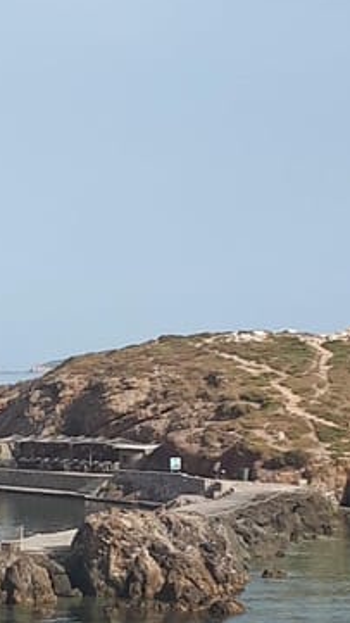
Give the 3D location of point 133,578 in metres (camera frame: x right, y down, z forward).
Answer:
(-1.55, 10.14, 63.94)

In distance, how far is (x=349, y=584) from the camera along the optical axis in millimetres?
72575

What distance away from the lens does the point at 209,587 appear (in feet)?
207

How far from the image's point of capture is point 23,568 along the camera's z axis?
64344mm

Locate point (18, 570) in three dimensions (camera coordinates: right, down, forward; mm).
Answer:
(-5981, 9885, 64268)

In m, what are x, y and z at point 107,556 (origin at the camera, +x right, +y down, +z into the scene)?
(-2.56, 9.38, 64.59)

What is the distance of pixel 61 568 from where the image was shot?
219ft

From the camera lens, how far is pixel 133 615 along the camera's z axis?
61578 mm

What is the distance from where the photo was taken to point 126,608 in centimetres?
6292

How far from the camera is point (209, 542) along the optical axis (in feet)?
217

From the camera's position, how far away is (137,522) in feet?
218

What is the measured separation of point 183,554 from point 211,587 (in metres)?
2.13

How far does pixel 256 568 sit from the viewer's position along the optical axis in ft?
252
